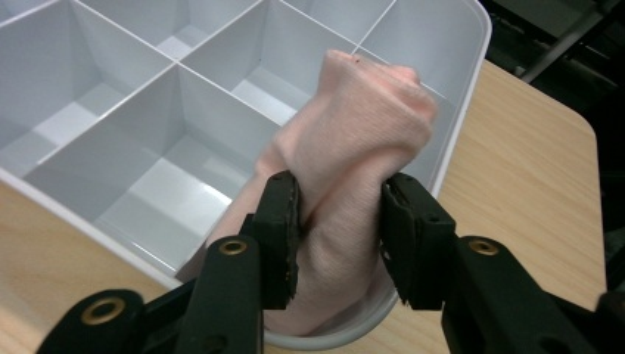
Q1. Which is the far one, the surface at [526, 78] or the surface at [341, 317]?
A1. The surface at [526, 78].

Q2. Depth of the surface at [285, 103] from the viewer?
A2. 22.1 cm.

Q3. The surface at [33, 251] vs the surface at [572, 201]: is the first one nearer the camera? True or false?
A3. True.

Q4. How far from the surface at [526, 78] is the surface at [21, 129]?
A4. 158.8 cm.

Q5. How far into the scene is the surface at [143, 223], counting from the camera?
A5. 15.9 cm.

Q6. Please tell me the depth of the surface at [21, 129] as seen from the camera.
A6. 16.3 cm.

